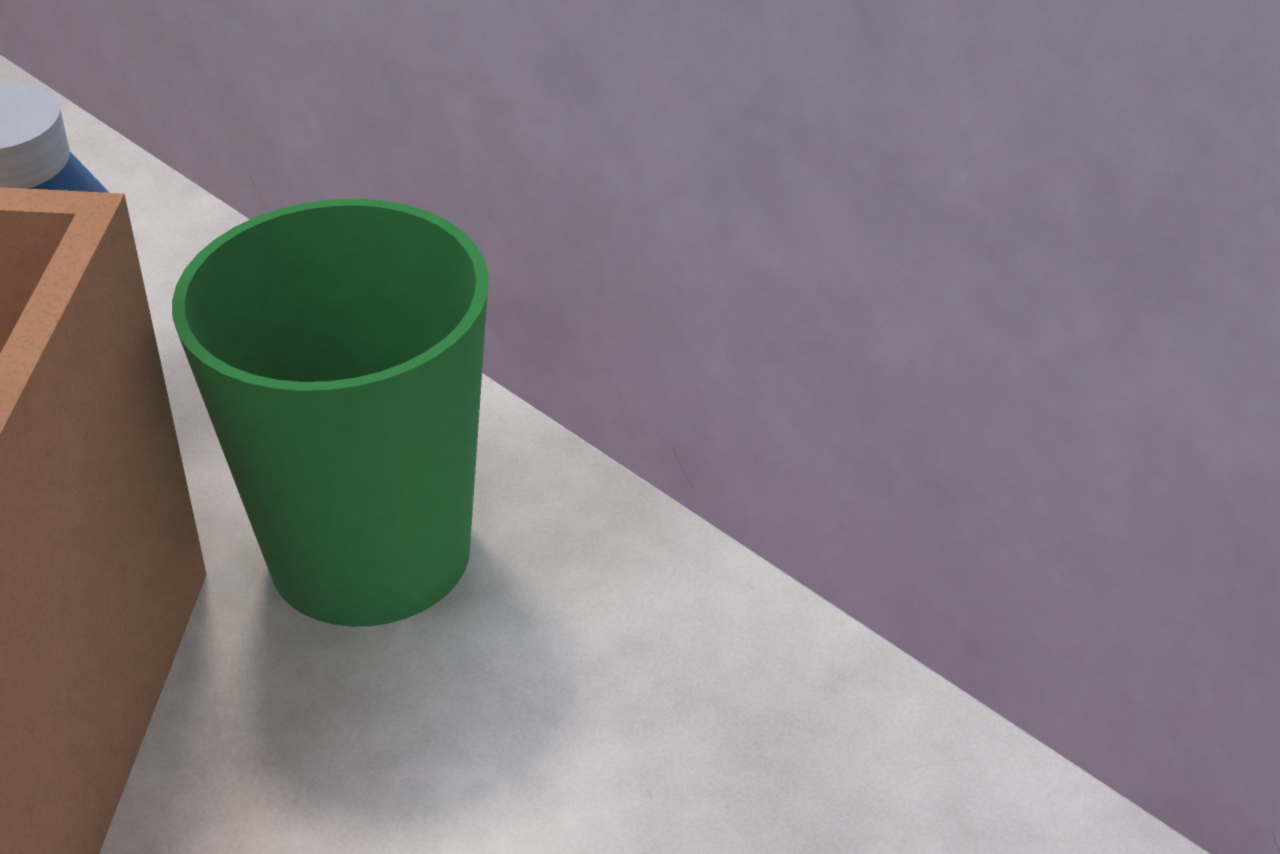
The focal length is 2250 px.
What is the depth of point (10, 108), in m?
0.565
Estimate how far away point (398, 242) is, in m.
0.562
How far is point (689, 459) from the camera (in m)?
1.015
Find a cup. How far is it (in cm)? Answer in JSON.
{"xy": [352, 448], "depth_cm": 52.0}
